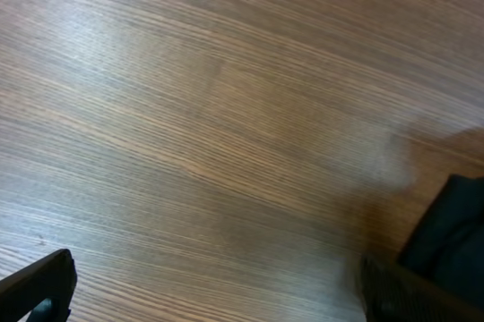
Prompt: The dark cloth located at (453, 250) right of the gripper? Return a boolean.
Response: True

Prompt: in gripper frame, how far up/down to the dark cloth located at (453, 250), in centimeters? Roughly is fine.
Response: The up/down offset of the dark cloth located at (453, 250) from the tool axis, in the tool frame, is 11 centimeters down.

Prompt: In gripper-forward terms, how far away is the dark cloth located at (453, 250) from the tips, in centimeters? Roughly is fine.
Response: The dark cloth located at (453, 250) is 13 centimeters ahead.

